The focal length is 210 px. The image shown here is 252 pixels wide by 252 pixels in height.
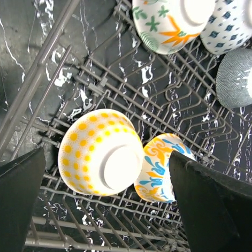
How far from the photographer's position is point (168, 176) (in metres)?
0.31

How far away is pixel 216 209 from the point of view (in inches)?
3.33

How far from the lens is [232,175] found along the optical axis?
53.6cm

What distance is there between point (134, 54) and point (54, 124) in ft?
0.48

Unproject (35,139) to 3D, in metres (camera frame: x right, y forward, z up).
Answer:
(-0.111, 0.248, -0.016)

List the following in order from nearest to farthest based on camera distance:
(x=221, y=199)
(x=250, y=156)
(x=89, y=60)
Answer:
(x=221, y=199)
(x=89, y=60)
(x=250, y=156)

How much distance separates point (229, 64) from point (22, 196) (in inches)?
15.51

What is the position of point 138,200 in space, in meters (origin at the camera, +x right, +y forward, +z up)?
(0.021, 0.375, -0.132)

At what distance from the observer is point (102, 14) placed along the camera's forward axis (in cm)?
26.0

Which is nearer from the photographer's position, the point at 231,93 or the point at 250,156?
the point at 231,93

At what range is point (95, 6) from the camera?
0.25 meters

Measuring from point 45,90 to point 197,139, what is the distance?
0.31m

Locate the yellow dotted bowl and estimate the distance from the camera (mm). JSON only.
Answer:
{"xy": [100, 159], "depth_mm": 228}

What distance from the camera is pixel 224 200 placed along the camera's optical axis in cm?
8.0

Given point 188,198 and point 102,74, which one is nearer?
point 188,198

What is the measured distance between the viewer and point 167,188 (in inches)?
12.43

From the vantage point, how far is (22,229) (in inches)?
4.25

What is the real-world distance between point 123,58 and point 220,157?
0.34 m
